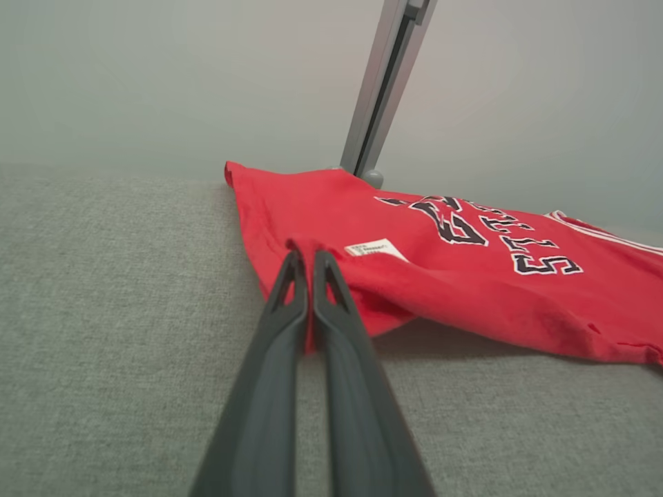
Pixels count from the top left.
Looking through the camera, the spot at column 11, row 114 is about 0.468 m away.
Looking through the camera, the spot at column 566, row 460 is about 0.163 m away.
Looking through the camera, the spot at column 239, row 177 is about 0.266 m away.
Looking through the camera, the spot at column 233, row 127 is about 0.518 m away.
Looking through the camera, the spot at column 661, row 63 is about 0.496 m away.
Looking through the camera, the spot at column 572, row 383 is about 0.197 m away.
